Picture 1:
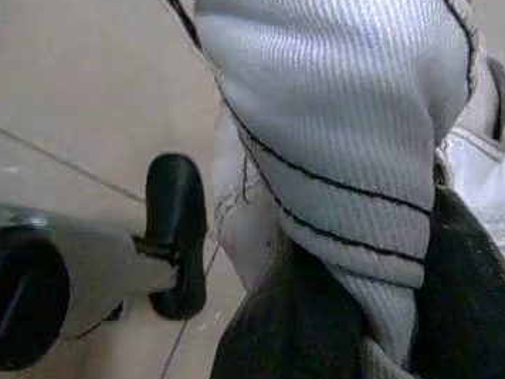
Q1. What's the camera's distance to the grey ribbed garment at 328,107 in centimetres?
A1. 5.9

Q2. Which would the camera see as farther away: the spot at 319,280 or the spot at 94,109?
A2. spot at 94,109

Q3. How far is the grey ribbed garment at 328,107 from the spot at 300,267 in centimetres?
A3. 1.8

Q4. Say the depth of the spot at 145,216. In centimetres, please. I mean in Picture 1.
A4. 72.0

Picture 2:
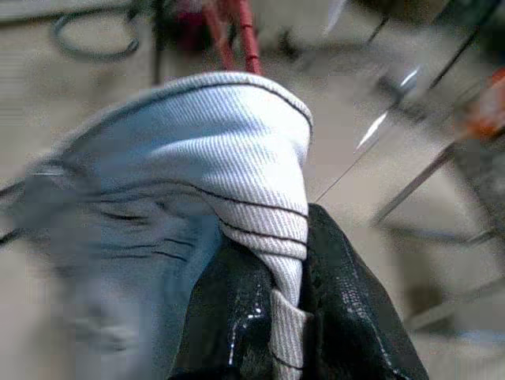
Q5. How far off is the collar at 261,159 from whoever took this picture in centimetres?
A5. 6.6

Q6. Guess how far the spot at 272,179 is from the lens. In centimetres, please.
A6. 6.5

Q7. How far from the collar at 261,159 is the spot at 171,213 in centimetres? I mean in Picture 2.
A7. 4.7

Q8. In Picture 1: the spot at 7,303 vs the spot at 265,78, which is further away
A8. spot at 7,303

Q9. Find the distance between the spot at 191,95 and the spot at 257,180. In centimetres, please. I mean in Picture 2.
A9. 2.5

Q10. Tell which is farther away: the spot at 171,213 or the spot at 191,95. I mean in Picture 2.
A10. spot at 171,213

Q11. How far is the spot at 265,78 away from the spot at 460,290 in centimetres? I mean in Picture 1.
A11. 3.2

